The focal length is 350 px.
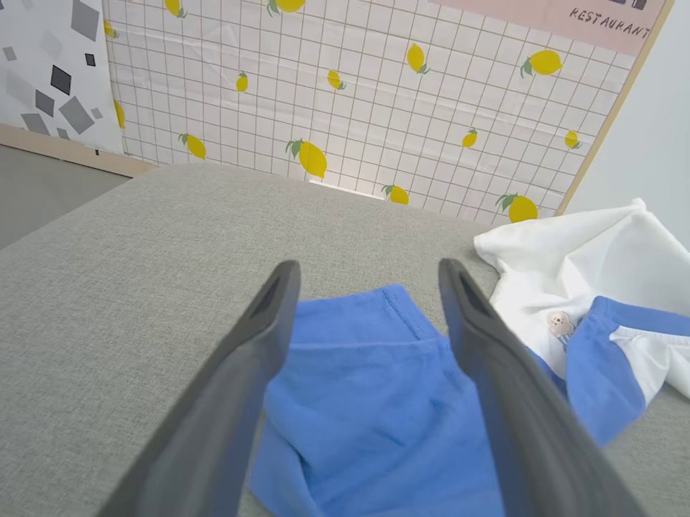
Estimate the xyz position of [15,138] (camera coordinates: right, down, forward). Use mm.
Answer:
(-1044, -378, 1080)

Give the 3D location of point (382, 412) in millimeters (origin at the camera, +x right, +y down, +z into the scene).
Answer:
(20, 80, 185)

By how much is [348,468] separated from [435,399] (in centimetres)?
6.5

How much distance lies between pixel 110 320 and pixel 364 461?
7.16 inches

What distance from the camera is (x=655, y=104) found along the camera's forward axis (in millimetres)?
881

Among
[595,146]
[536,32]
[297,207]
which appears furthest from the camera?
[595,146]

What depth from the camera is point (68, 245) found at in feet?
0.951

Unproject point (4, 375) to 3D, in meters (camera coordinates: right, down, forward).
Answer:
(-0.188, 0.065, 0.192)

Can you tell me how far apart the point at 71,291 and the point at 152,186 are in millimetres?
183

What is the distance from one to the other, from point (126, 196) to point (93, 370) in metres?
0.229

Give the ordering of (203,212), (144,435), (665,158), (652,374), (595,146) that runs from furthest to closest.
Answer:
(665,158) > (595,146) > (203,212) > (652,374) > (144,435)

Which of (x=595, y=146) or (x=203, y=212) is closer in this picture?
(x=203, y=212)

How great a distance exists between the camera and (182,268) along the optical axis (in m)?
0.278

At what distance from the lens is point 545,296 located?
30.4 centimetres

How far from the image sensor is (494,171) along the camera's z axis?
884mm

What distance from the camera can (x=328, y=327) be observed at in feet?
0.796

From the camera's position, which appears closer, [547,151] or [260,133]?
[547,151]

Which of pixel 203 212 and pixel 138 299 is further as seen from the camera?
pixel 203 212

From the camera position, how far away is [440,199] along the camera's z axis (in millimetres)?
951

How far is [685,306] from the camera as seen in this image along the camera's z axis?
0.278m

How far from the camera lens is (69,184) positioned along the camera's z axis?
100.9 cm

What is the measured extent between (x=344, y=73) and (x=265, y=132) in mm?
261

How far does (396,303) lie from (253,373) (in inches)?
7.90
